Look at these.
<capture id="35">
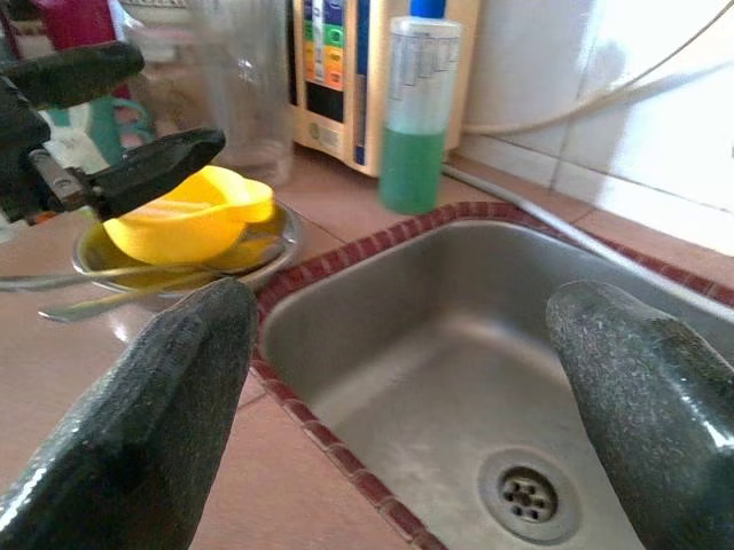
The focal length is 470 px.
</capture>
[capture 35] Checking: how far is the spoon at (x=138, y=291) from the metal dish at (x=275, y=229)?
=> The segment joining the spoon at (x=138, y=291) and the metal dish at (x=275, y=229) has a length of 111mm.
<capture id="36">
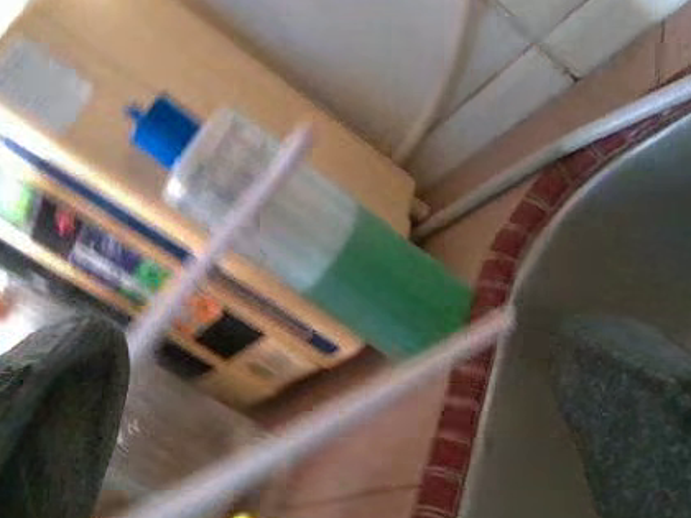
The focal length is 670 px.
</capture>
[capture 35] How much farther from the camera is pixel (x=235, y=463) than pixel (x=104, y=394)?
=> The distance from the camera to pixel (x=235, y=463) minus the distance to pixel (x=104, y=394) comes out to 164mm.
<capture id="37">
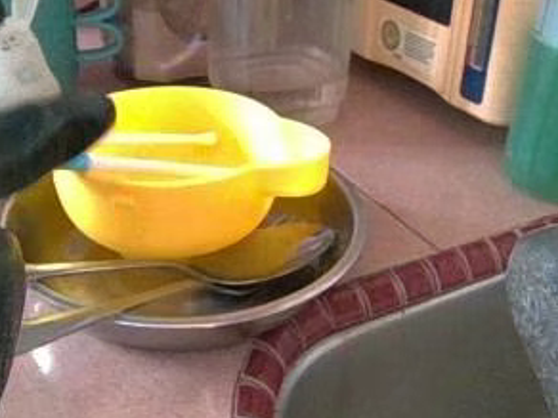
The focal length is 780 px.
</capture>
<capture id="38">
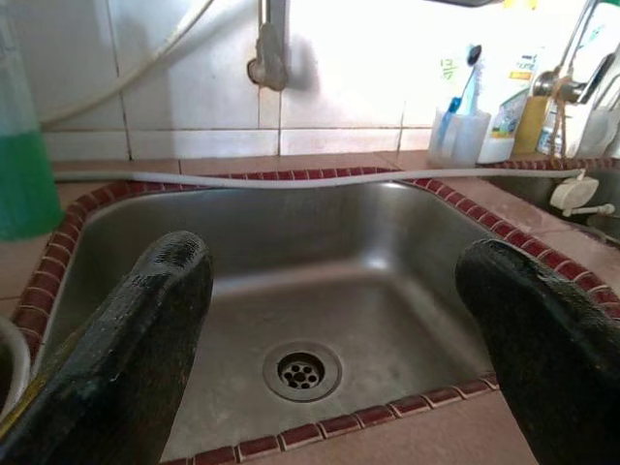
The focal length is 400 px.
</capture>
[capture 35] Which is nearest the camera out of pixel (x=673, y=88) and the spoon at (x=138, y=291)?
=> The nearer to the camera, of pixel (x=673, y=88) and the spoon at (x=138, y=291), is the spoon at (x=138, y=291).
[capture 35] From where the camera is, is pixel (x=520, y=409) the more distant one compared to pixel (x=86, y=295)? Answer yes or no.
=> yes
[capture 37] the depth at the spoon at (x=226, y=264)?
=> From where the picture was taken, the spoon at (x=226, y=264) is about 329mm away.
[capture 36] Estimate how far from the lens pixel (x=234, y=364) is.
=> In camera coordinates, pixel (x=234, y=364) has a depth of 458mm.
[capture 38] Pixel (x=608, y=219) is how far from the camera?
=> Pixel (x=608, y=219) has a depth from the camera of 680mm.
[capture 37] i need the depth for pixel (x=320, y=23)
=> Pixel (x=320, y=23) appears at a camera distance of 443mm.
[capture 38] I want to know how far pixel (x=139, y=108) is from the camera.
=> The range from the camera to pixel (x=139, y=108) is 455mm.
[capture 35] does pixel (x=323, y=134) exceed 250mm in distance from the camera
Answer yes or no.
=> yes
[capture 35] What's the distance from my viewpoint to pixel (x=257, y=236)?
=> As far as I can tell, pixel (x=257, y=236) is 357mm from the camera.
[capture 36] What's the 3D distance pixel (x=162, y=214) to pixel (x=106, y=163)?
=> The distance from pixel (x=162, y=214) to pixel (x=106, y=163) is 40mm.
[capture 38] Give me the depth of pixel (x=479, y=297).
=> Looking through the camera, pixel (x=479, y=297) is about 92mm away.
